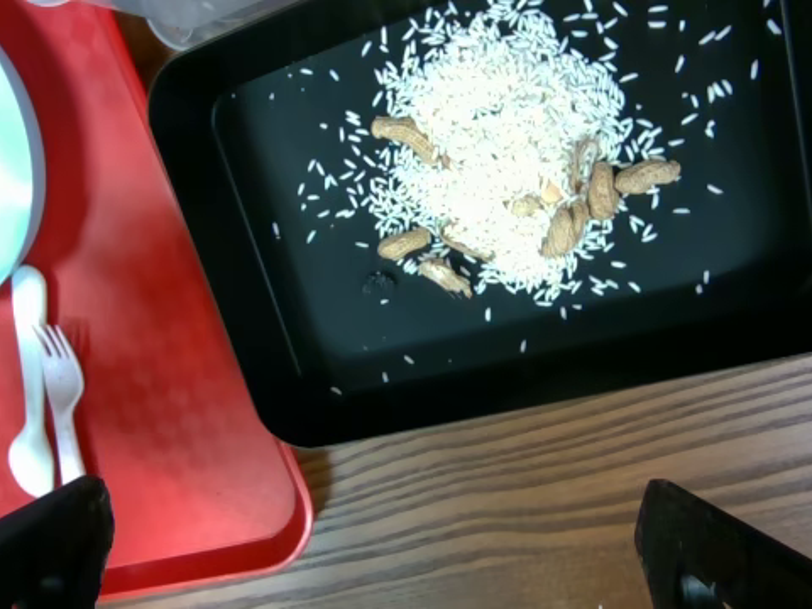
Measured at the fingertips, my distance to the red tray at (212,504) is 0.27 m.
Relative to the jaws, the side-to-side position of the black tray at (802,237) is 0.18 m to the right.
Seen from the wrist camera, the white spoon is offset from the fingertips by 0.22 m to the left.
The estimated depth of the white spoon from the camera is 0.34 m.
The camera depth at the black tray at (802,237) is 0.23 m.
